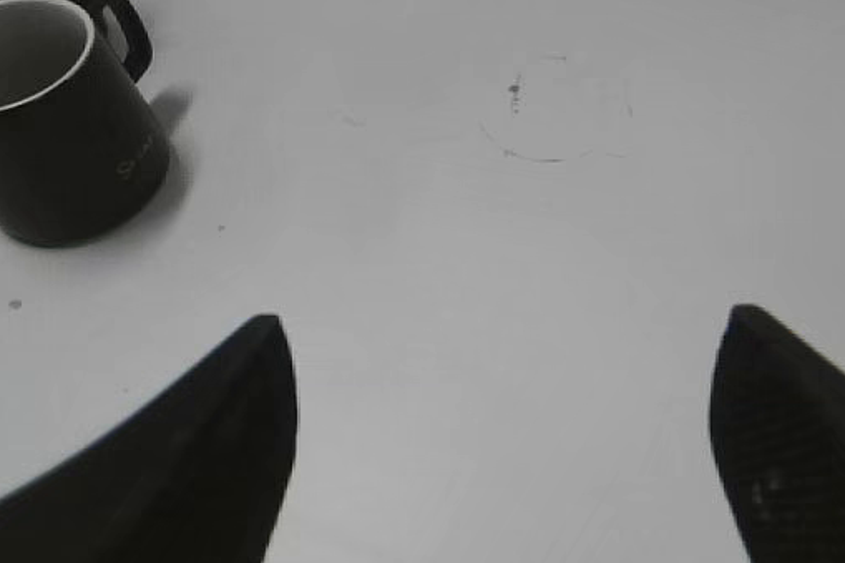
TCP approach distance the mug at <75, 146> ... 9.6 in
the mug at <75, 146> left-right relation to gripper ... left
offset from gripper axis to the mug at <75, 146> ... left by 7.3 in, down by 2.0 in
